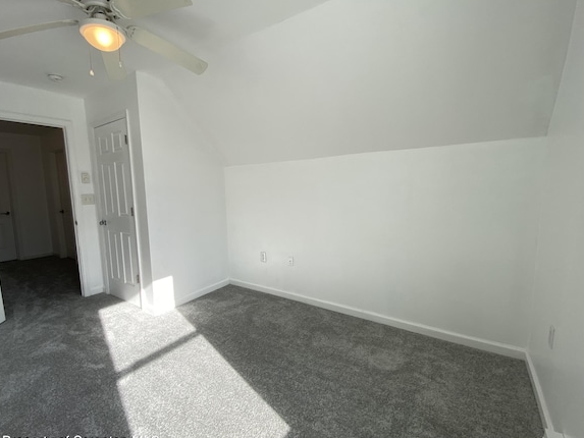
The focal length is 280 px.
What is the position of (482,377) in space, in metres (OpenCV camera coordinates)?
(1.28, 1.07, 1.94)

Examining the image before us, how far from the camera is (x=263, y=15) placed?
70.4 inches

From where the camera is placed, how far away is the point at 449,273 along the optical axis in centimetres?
234

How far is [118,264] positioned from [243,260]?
146cm

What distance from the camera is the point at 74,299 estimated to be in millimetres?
3250

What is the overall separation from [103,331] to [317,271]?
2.15 metres

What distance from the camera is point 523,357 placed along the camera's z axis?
6.97ft

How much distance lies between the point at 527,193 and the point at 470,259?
605 mm

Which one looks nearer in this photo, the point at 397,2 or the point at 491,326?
the point at 397,2

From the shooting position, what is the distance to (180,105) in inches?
117

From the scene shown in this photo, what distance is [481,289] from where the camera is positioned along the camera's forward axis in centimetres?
223

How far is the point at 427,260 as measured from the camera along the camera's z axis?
2.42m

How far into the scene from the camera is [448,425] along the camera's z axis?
5.10 feet

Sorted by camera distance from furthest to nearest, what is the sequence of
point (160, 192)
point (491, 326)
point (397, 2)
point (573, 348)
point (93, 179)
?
point (93, 179) > point (160, 192) > point (491, 326) > point (397, 2) > point (573, 348)

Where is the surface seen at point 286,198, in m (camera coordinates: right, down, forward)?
(-0.07, -0.24, 3.16)

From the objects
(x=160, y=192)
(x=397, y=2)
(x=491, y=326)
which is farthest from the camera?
(x=160, y=192)

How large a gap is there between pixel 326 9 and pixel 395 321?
2522mm

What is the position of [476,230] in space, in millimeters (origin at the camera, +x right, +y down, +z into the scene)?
(1419, 90, 2208)

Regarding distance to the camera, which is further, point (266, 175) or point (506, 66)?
point (266, 175)

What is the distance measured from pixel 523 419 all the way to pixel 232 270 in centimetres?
306

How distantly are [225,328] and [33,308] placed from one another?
2.33 m

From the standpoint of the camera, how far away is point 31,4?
158cm

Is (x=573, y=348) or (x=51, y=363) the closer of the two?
(x=573, y=348)
